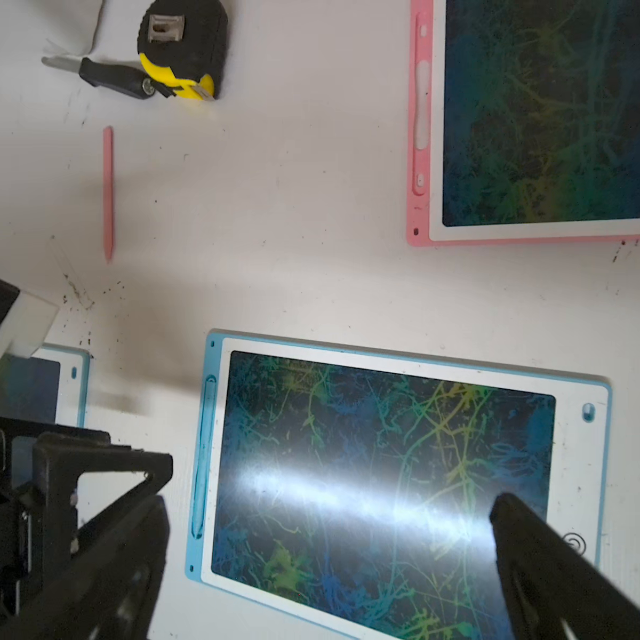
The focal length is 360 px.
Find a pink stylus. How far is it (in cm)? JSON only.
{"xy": [108, 194], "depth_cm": 33.3}
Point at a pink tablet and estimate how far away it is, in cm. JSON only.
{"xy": [526, 233], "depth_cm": 23.4}
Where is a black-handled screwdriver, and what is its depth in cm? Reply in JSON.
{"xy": [111, 74], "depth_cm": 31.8}
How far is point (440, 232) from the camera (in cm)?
25.0
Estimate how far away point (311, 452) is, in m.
0.27
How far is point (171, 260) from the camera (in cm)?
31.1
